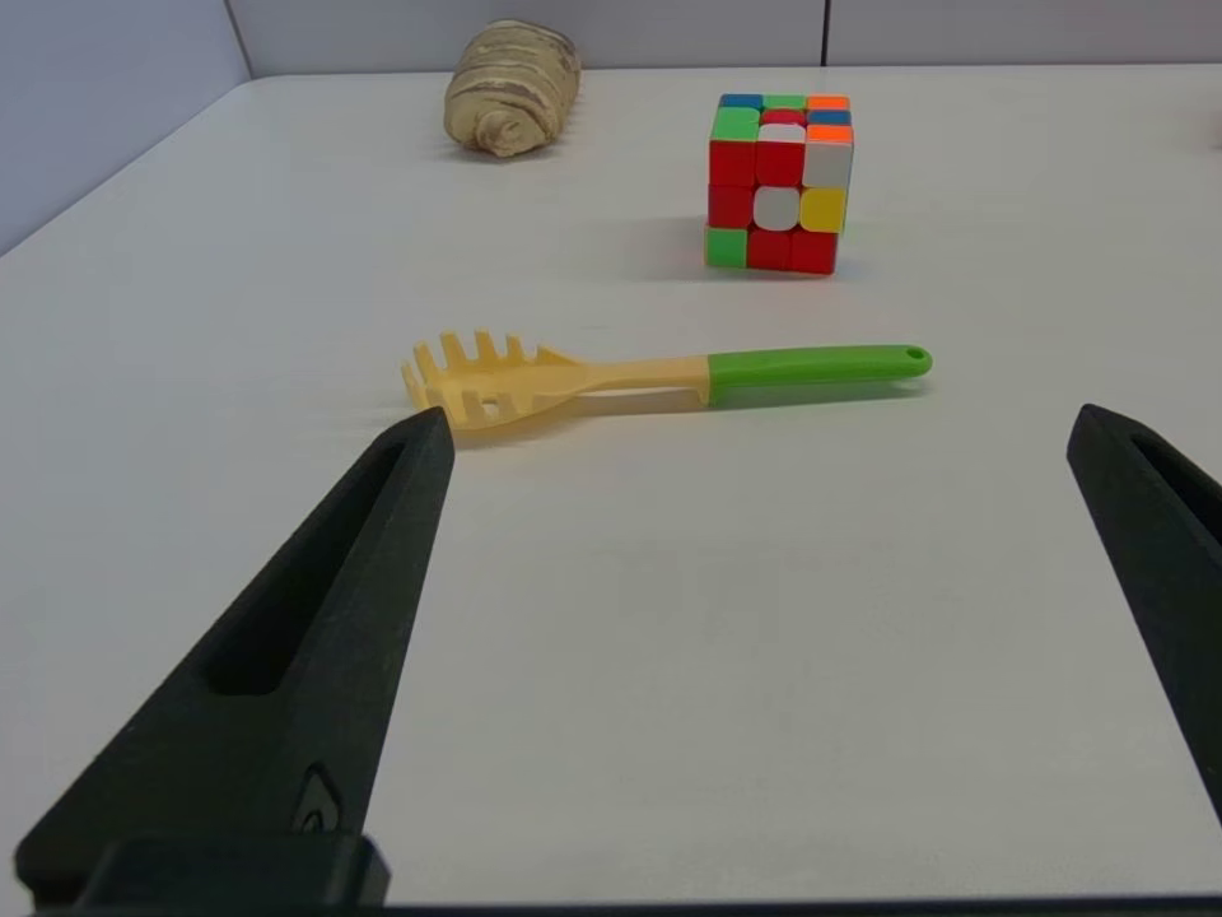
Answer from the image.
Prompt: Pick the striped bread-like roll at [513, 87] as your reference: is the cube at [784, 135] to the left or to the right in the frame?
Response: Right

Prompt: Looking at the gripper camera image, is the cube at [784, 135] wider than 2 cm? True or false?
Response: True

